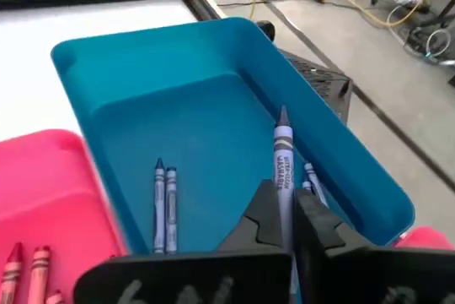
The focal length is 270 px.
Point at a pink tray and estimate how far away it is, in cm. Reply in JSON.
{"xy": [48, 210], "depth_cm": 22.2}
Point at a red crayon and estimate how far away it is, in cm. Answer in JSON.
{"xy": [13, 267], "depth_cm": 18.9}
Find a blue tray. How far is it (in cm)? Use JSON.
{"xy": [179, 89], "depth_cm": 30.4}
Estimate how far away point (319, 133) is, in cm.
26.5
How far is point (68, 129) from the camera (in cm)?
27.9
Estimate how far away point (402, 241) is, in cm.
22.7
